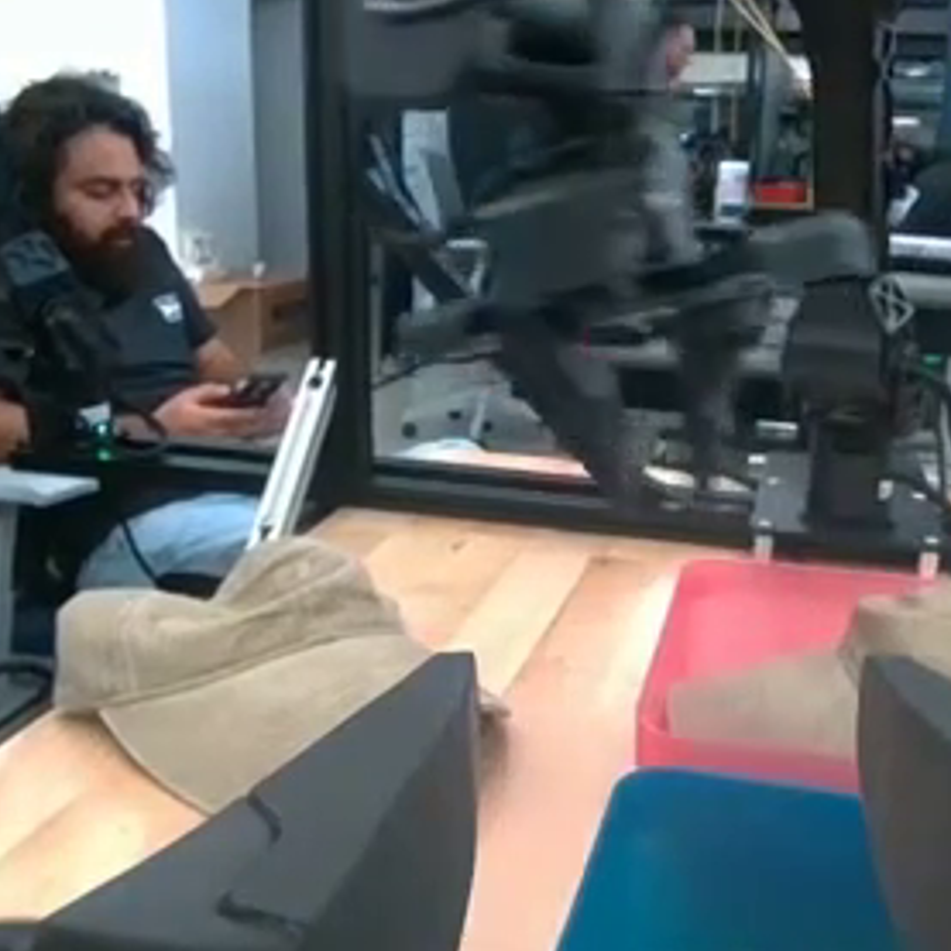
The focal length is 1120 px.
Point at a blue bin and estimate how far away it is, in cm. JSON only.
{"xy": [732, 887], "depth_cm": 36.4}
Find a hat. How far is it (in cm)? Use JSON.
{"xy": [221, 678], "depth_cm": 48.4}
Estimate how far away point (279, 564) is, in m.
0.557
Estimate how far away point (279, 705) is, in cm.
46.4
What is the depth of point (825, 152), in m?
0.655
